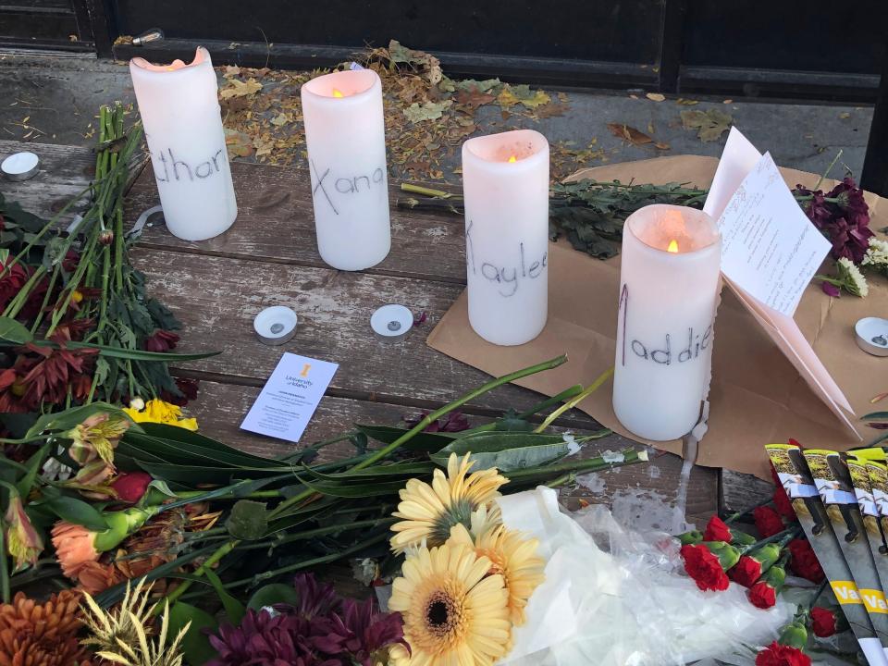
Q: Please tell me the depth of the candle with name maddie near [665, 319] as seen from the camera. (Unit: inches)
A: 38.9 in.
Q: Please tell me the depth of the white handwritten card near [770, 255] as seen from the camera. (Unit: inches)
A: 41.7 in.
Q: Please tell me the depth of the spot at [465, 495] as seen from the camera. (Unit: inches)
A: 33.0 in.
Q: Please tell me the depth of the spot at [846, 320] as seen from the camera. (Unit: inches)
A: 44.7 in.
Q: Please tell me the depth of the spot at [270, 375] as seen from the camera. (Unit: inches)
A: 44.3 in.
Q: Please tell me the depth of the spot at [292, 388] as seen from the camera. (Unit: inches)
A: 43.6 in.
